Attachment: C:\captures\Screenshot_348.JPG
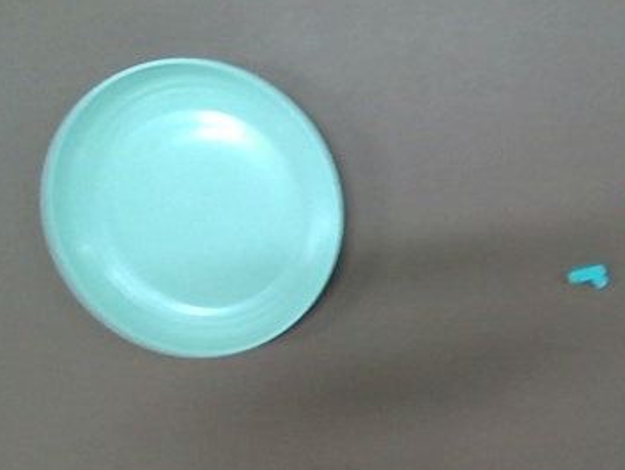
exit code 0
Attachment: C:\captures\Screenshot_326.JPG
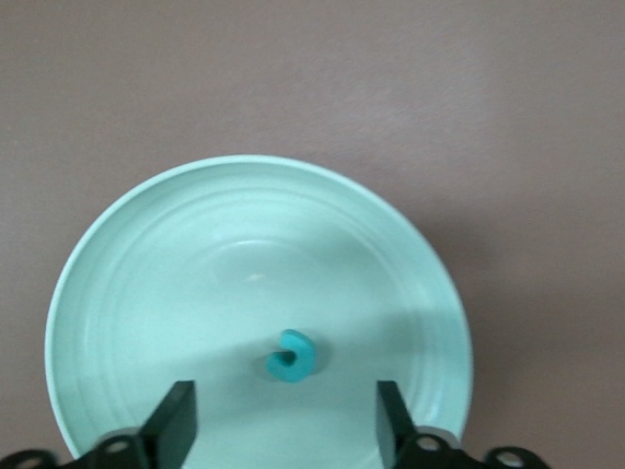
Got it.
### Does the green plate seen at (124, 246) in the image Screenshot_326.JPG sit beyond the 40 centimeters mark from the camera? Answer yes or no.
No

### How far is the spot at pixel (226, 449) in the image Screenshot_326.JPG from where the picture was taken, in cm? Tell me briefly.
Close to 21.3 centimeters.

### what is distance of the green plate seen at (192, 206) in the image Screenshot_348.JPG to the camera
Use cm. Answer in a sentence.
I'd estimate 48.7 centimeters.

